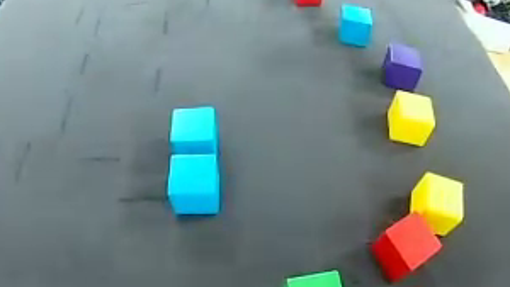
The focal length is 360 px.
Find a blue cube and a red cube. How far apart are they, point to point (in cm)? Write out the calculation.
Blue cube: pixel (192, 172), depth ~ 23.0 cm
Red cube: pixel (408, 241), depth ~ 19.4 cm
Gap across the image ~ 13.9 cm
Depth gap = 23.0 - 19.4 = 3.6 cm
Distance = sqrt(gap across the image**2 + depth gap**2) = sqrt(13.9**2 + 3.6**2) = 14.4 cm
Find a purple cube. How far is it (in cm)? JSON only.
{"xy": [402, 61], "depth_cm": 26.4}
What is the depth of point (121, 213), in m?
0.254
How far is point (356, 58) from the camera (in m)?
0.311
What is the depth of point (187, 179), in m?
0.228
